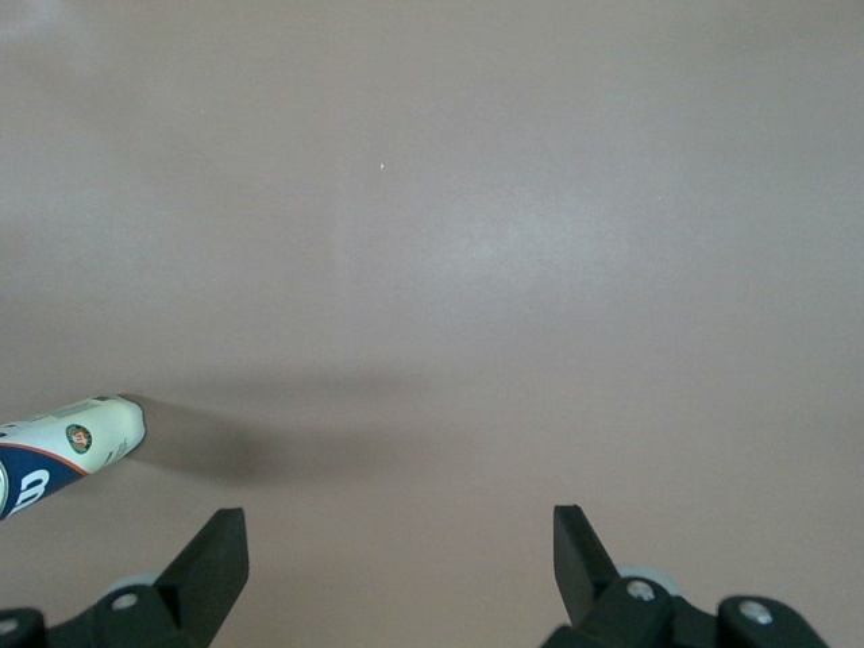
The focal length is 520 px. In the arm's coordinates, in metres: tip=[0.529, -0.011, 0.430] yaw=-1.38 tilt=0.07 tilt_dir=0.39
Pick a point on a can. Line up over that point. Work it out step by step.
Can: pixel (51, 448)
Going straight down, the gripper lands at: (427, 362)
Offset right in the picture ≈ -0.305 m
Offset up in the picture ≈ -0.049 m
Picture right, in the arm's axes = (cos(yaw), sin(yaw)) = (cos(-1.38), sin(-1.38)) = (0.190, -0.982)
Picture up, in the arm's axes = (-sin(yaw), cos(yaw)) = (0.982, 0.190)
Move = offset right * picture right + offset up * picture up = -0.305 * (0.190, -0.982) + (-0.049) * (0.982, 0.190) = (-0.106, 0.290) m
New position = tip + move = (0.529, -0.011) + (-0.106, 0.290) = (0.423, 0.279) m
Distance to move = sqrt((-0.106)^2 + 0.290^2) = 0.309 m
Lined up already (within 0.02 m)? 0.309 >= 0.02, so no
